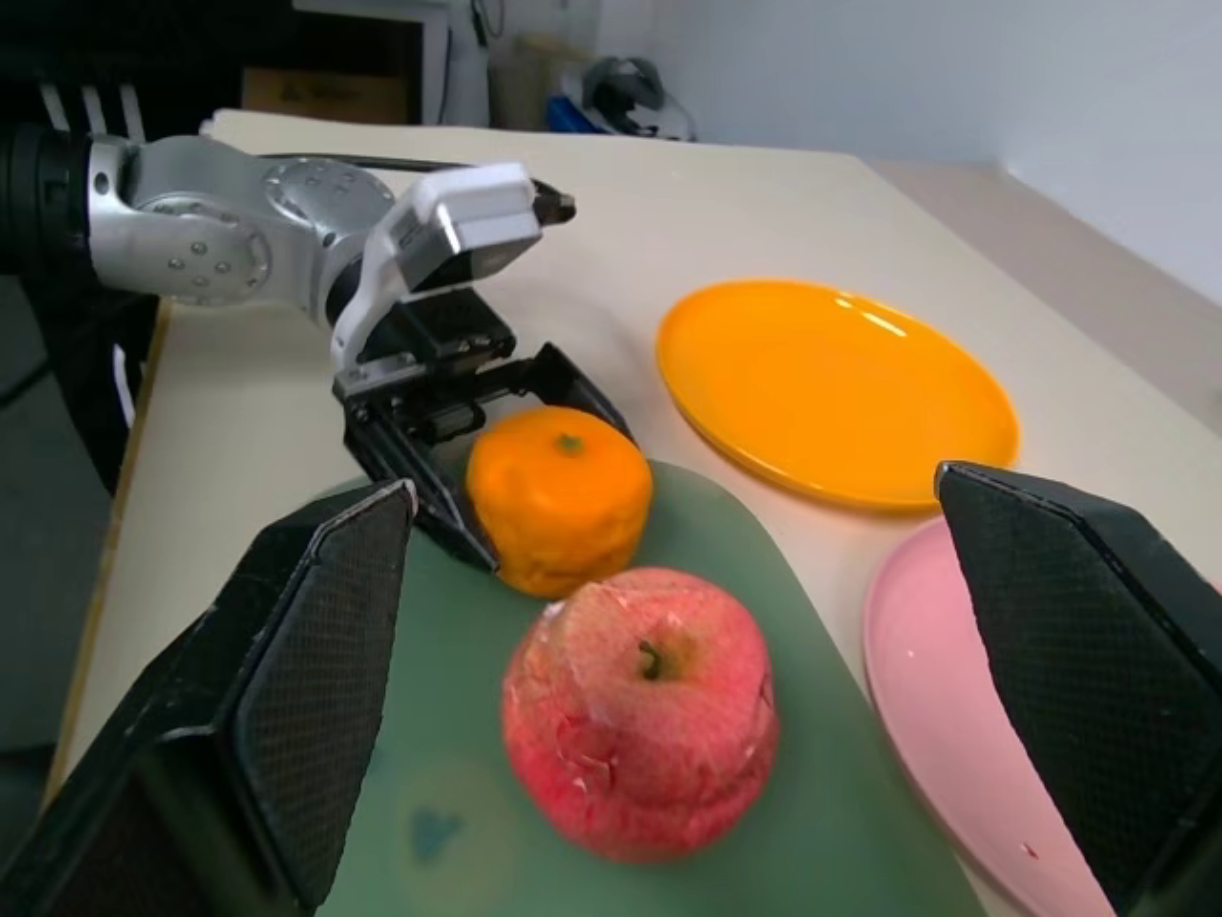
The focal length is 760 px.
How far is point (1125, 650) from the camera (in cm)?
6.6
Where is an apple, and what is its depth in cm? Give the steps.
Position in the image: (638, 711)
Endpoints: (619, 575), (659, 859)
Apparent size = sqrt((659 - 619)^2 + (859 - 575)^2) = 287 px
Actual size: about 7.6 cm
Depth = focal length * actual size / apparent size = 760 * 7.6 / 287 = 20.1 cm
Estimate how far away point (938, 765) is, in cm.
25.8
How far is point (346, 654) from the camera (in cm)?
7.5
